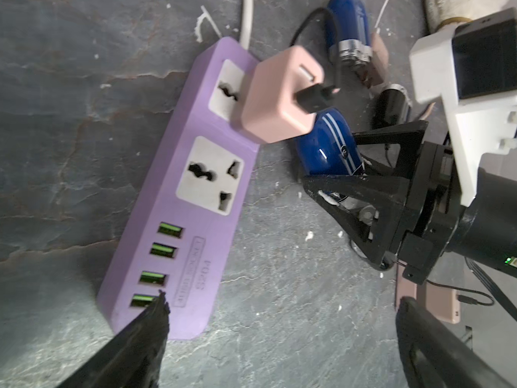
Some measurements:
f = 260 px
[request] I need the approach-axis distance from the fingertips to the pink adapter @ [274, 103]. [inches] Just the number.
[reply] 2.5
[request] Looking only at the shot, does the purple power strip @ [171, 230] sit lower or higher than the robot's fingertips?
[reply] higher
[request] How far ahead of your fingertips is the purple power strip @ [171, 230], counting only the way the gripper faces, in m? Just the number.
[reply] 0.042
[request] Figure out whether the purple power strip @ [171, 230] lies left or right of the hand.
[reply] left
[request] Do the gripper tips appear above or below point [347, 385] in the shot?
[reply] above
